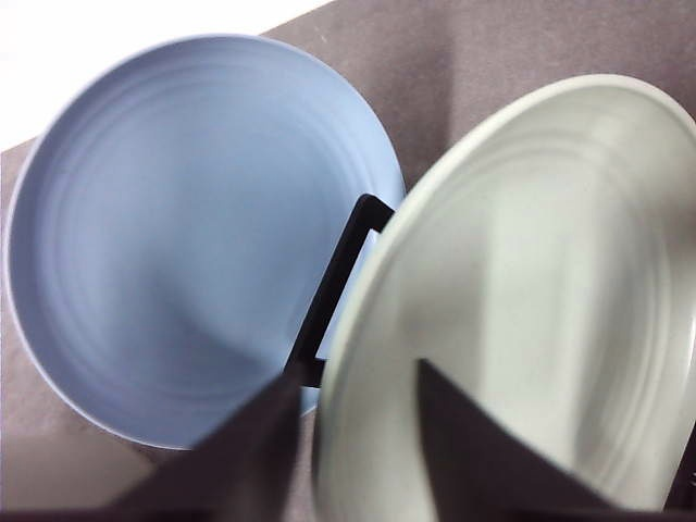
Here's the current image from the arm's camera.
deeper object, the point at (561, 364) vs the point at (457, 402) ... the point at (561, 364)
lens-to-point at (456, 127) distance ... 323 millimetres
depth of the point at (385, 58) ... 367 millimetres
the point at (506, 351) observed depth ... 166 millimetres
the point at (561, 364) to the point at (621, 480) straight line ... 58 millimetres
